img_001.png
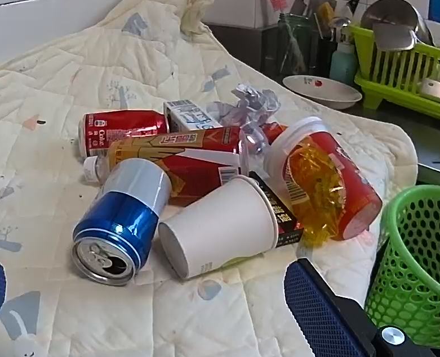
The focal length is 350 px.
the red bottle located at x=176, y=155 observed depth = 33.6 cm
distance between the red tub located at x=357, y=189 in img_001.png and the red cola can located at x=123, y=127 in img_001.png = 28.0 cm
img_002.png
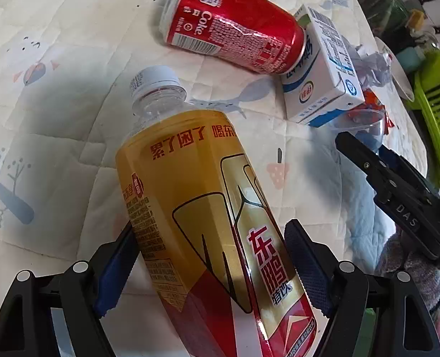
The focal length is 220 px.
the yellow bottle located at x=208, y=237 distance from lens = 8.0 cm
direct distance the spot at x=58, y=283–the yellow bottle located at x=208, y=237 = 6.6 cm
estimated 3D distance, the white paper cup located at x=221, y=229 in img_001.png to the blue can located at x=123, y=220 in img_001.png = 7.8 cm
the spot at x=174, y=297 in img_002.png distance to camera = 8.6 cm
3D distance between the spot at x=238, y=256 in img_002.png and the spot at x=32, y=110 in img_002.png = 16.3 cm
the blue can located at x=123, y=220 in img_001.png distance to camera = 25.9 cm
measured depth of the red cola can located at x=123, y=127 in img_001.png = 41.4 cm
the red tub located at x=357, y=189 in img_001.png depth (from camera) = 32.9 cm
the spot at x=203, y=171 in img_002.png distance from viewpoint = 8.5 cm
